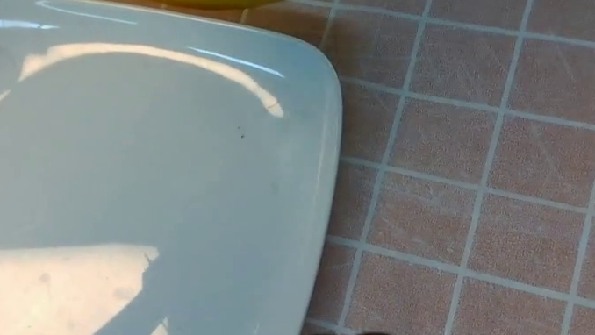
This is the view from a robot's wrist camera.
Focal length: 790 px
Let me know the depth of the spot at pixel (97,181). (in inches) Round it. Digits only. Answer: 16
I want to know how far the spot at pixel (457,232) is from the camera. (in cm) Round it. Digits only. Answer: 36
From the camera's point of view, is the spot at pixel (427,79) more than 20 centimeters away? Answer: Yes.
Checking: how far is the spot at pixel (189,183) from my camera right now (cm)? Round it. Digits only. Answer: 40
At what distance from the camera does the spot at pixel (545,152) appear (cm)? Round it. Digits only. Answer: 36
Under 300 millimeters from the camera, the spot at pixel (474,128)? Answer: No.
